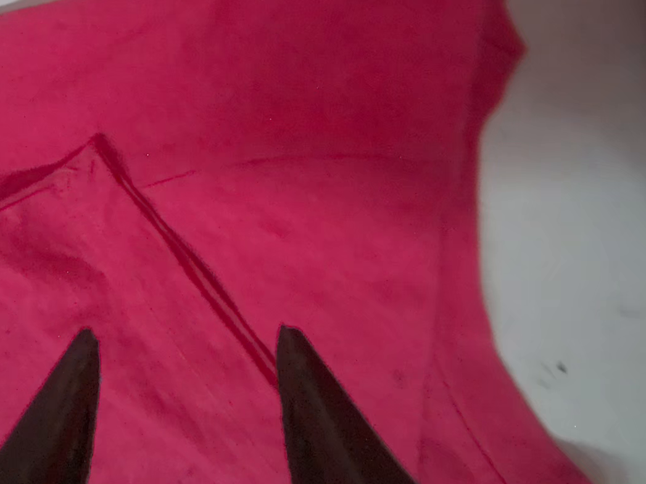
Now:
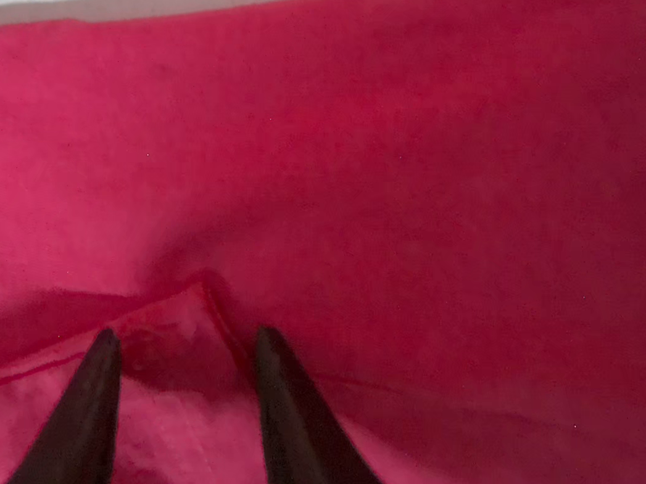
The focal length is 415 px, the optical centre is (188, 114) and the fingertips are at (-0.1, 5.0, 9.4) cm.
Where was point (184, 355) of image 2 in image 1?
[88, 185]
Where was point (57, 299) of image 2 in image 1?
[12, 177]
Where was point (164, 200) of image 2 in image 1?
[69, 98]
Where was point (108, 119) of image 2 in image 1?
[34, 59]
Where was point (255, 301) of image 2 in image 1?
[128, 144]
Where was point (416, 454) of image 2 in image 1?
[234, 202]
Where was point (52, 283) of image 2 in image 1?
[9, 169]
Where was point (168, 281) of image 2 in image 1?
[76, 147]
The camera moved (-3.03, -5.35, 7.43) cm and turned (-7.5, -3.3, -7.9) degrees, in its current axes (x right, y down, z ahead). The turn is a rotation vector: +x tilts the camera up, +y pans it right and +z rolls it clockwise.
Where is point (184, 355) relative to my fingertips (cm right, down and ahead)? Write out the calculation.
Same point in image 1: (88, 185)
Lens distortion: small
With the camera's turn undone = (88, 185) rotated by (7.5, 3.3, 7.9) degrees = (109, 117)
Disparity in y = 117 − 355 = -238 px
Pixels from centre = 117 − 114 = 3 px
Depth = (focal length × move down − pixels from centre × move ahead) ÷ disparity = (415 × (-5.35) − 3 × 7.43) ÷ (-238) = (-2220.25 − 22.29) ÷ (-238) = -2242.54 ÷ (-238) = 9.4 cm
Right of the camera ≈ -0.1 cm
Down from the camera ≈ 5.1 cm
Offset = (right, down, depth) − fingertips = (-0.1, 5.1, 9.4) − (-0.1, 5.0, 9.4) = (0.0, 0.1, 0.0) cm
Between the fingers? yes
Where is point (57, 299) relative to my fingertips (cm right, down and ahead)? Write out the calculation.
Same point in image 1: (12, 177)
Lens distortion: small
With the camera's turn undone = (12, 177) rotated by (7.5, 3.3, 7.9) degrees = (38, 99)
Disparity in y = 99 − 299 = -200 px
Pixels from centre = 99 − 114 = -15 px
Depth = (focal length × move down − pixels from centre × move ahead) ÷ disparity = (415 × (-5.35) − (-15) × 7.43) ÷ (-200) = (-2220.25 − (-111.45)) ÷ (-200) = -2108.8 ÷ (-200) = 10.5 cm
Right of the camera ≈ -3.3 cm
Down from the camera ≈ 4.4 cm
Offset = (right, down, depth) − fingertips = (-3.3, 4.4, 10.5) − (-0.1, 5.0, 9.4) = (-3.2, -0.6, 1.1) cm
Between the fingers? maybe
